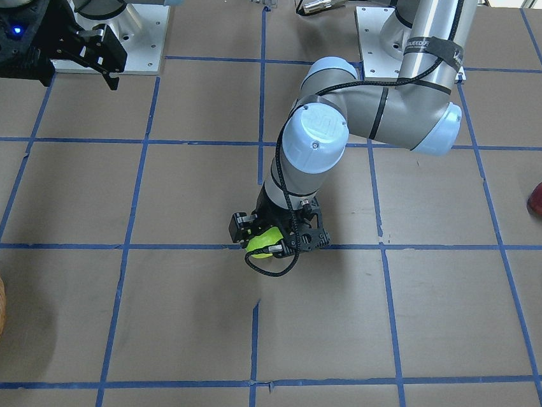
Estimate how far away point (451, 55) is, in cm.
57.1
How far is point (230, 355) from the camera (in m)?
0.751
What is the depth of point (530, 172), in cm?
96.9
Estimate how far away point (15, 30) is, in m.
0.458
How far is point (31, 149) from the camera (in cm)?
93.7
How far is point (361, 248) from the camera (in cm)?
86.3
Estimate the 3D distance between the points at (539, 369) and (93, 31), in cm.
86.3
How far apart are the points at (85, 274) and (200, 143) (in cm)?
34.4
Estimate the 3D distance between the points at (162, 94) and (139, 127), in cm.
10.2
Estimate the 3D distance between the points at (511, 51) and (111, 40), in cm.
101.0
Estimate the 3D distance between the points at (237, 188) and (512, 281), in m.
0.562
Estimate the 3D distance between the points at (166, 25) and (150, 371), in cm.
81.7
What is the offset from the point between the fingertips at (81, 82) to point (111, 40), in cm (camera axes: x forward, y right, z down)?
-7.5, 7.2, -3.4
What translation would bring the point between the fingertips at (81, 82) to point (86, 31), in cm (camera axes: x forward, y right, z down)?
-9.0, 4.9, -4.0
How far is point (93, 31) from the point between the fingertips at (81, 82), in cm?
11.5
